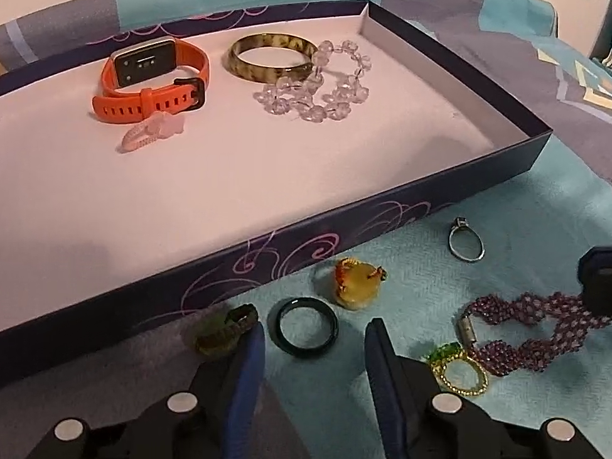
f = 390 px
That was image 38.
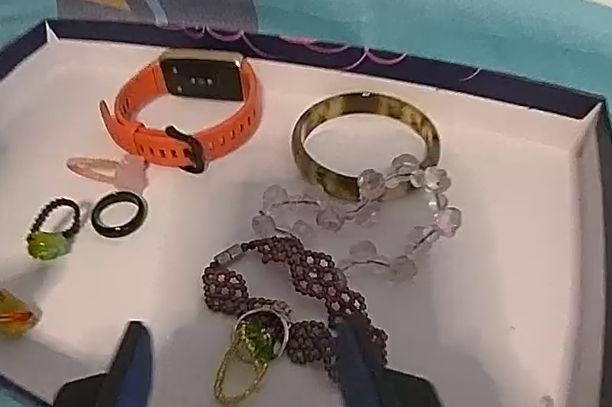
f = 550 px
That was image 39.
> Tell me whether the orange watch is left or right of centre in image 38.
Left.
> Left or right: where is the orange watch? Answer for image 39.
Left.
